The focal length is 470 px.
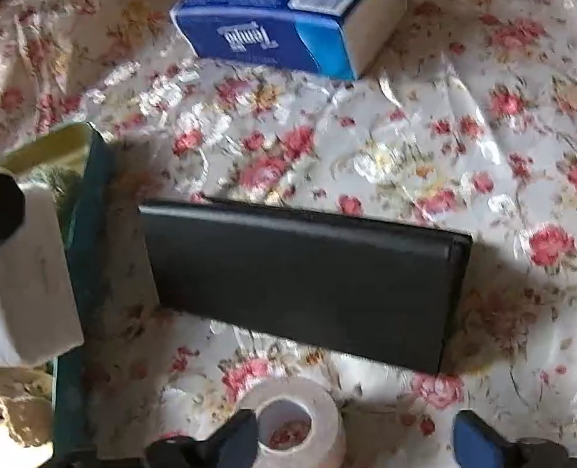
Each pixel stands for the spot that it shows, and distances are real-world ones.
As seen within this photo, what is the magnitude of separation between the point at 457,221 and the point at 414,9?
0.21m

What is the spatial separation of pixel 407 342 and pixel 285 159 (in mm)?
159

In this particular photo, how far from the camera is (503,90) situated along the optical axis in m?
0.28

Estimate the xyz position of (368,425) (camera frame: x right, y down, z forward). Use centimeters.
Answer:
(3.4, 8.5, 19.3)

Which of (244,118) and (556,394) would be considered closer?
(556,394)

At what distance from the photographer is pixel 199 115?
347 millimetres

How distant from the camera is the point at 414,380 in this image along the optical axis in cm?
19.8

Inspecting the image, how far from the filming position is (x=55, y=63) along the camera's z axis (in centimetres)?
41.1

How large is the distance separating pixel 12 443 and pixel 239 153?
227 mm

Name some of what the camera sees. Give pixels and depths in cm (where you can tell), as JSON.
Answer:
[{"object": "held pack", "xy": [2, 293], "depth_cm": 11.3}, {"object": "flat black case", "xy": [302, 281], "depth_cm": 20.0}, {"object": "small white paper roll", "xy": [297, 437]}]

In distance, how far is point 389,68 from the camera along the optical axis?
1.031ft

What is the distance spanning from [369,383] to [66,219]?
20.9 cm

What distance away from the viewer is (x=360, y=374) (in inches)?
8.23

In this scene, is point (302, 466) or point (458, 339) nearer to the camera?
point (302, 466)

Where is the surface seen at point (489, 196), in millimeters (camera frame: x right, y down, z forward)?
(109, -23, 240)

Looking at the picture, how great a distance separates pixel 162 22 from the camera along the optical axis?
1.440 feet

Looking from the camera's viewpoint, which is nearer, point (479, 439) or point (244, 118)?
point (479, 439)

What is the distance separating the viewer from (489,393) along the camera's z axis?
180 mm
